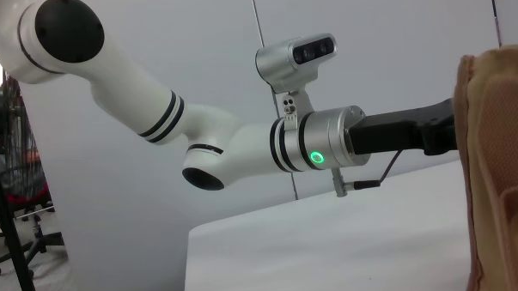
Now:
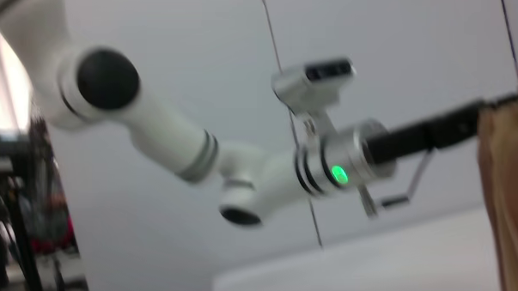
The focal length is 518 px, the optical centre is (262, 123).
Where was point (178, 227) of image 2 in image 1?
[154, 182]
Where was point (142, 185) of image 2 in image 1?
[116, 140]
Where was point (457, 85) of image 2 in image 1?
[437, 42]
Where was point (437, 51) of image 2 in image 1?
[419, 8]
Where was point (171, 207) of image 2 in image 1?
[146, 162]
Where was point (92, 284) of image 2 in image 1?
[67, 238]
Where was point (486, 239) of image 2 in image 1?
[459, 196]
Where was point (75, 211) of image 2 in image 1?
[47, 166]
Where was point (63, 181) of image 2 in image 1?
[34, 135]
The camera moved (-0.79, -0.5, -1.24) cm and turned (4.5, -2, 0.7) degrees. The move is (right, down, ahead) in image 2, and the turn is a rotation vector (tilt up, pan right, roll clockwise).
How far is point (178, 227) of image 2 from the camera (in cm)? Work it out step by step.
Match in image 1: (154, 182)
Lens distortion: small
Without the rotation = (154, 182) rotated by (-4.5, 2, -0.7) degrees = (173, 224)
Shift in x = 173 - 178 = -5 px, too small to triangulate
Depth ≈ 87.7 cm
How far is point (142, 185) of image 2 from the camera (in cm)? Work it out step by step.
Match in image 1: (116, 140)
Lens distortion: small
Without the rotation = (116, 140) rotated by (-4.5, 2, -0.7) degrees = (135, 182)
Shift in x = 135 - 142 = -7 px, too small to triangulate
Depth ≈ 87.1 cm
